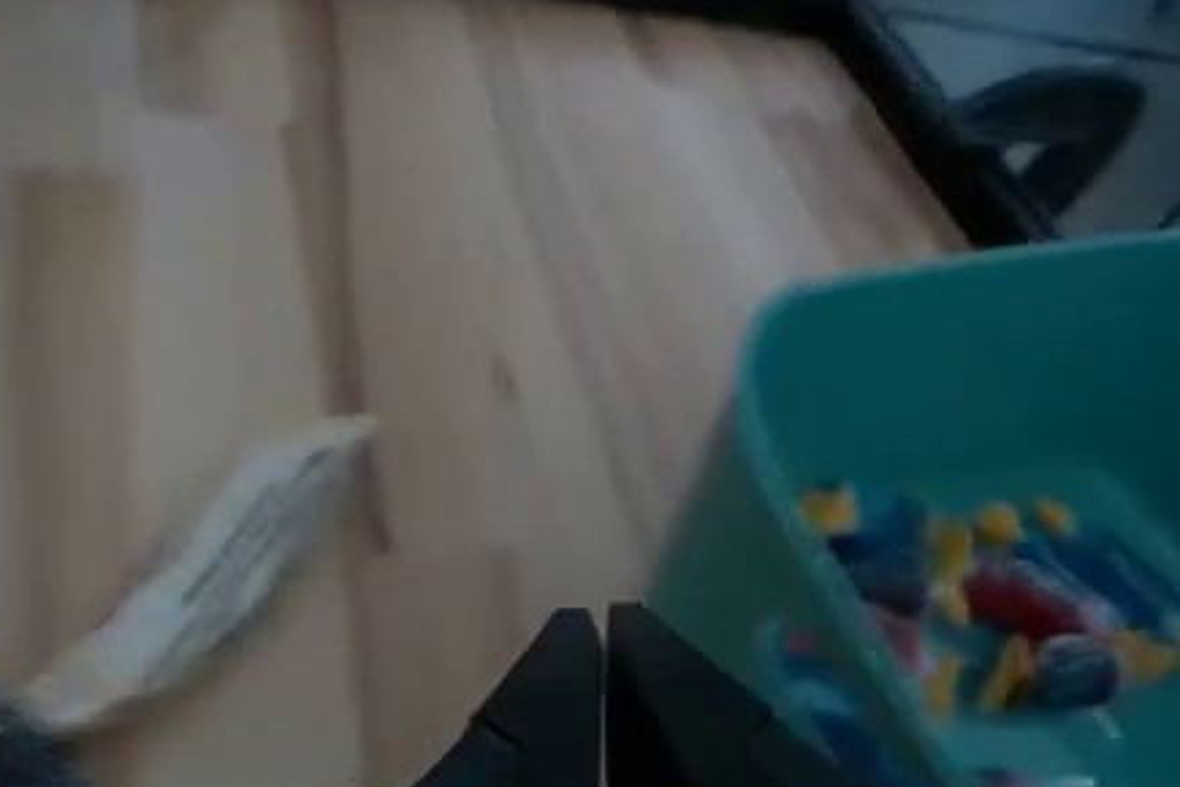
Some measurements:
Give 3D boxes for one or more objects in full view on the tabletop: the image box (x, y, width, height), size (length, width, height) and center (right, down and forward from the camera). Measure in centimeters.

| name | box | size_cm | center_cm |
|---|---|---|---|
| white candy wrapper | [22, 415, 352, 318] | [8.2, 1.9, 1.7] | [-7.0, 3.4, 16.3] |

